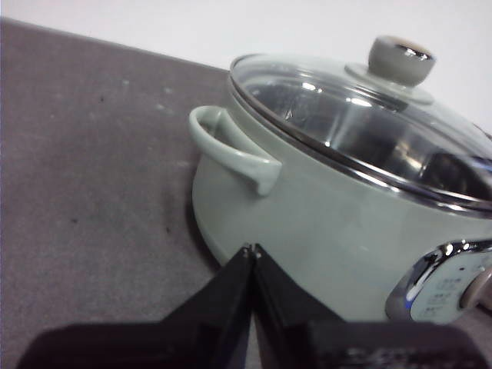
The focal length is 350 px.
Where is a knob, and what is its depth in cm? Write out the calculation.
Location: (398, 61)
Edge pixels: (371, 49), (428, 72)
Span in pixels = sqrt((428 - 371)^2 + (72 - 49)^2) = 61 px
Actual span: about 4.2 cm
Distance from the camera = focal length * actual span / span in pixels = 350 * 4.2 / 61 = 24.1 cm
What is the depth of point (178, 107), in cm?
52.0
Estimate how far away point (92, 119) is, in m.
0.418
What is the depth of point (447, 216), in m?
0.185
